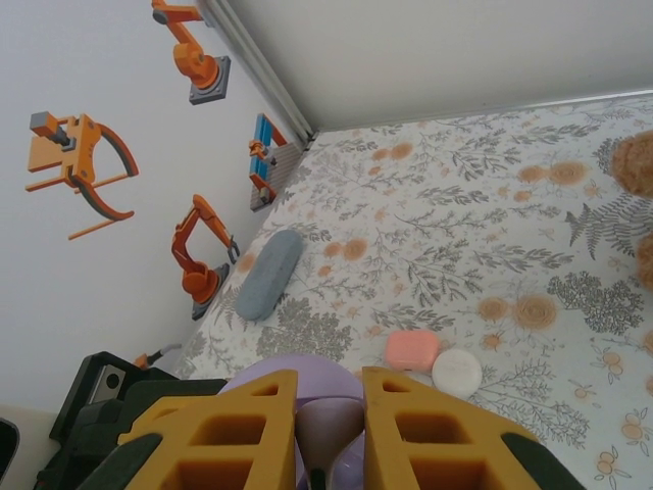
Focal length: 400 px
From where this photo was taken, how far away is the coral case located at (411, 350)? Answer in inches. 17.3 inches
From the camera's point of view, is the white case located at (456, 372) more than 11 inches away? yes
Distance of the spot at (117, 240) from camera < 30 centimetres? no
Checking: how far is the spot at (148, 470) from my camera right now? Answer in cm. 5.6 centimetres
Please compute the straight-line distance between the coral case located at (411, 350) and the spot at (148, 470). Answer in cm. 40.9 centimetres
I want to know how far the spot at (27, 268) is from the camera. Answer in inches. 21.6 inches
